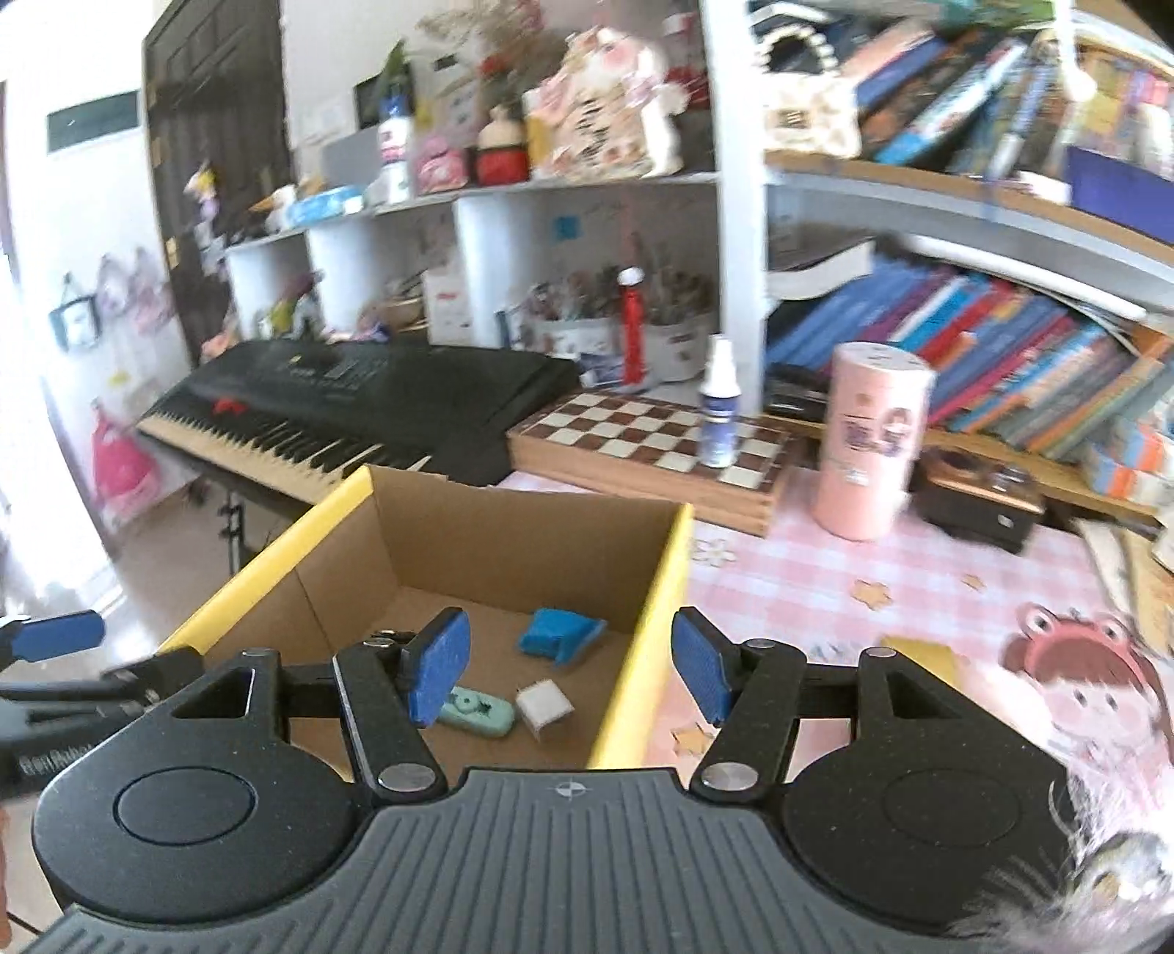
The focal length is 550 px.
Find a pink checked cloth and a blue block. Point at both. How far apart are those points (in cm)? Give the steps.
Pink checked cloth: pixel (916, 588), depth: about 38.1 cm
Blue block: pixel (559, 633), depth: about 35.5 cm
Difference across the image: about 29.5 cm
Depth difference = 38.1 - 35.5 = 2.6 cm
Straight-line distance = sqrt(difference across the image^2 + depth difference^2) = sqrt(29.5^2 + 2.6^2) = 29.6 cm
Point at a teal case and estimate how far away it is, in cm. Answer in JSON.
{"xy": [477, 711], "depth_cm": 31.2}
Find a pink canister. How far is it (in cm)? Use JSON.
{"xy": [873, 441], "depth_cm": 39.5}
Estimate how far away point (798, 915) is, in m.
0.034
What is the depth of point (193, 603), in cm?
153.6
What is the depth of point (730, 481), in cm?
46.1
